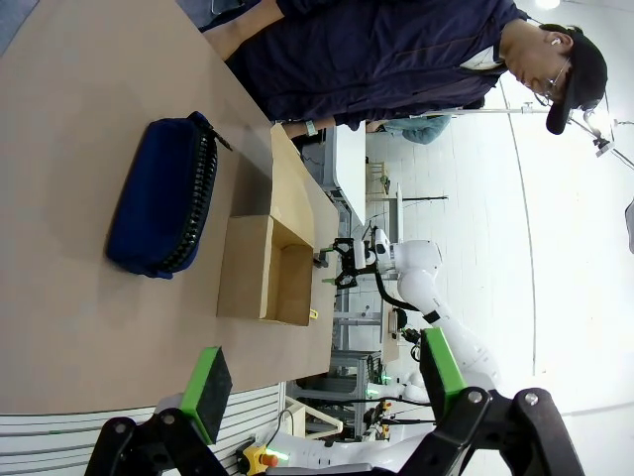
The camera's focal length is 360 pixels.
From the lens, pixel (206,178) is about 40.4 centimetres away.
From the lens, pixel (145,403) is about 41.3 centimetres away.
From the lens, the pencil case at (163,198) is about 39.6 centimetres away.
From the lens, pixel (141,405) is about 40.4 centimetres away.
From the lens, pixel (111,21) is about 34.4 centimetres away.
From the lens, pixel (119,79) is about 37.7 centimetres away.
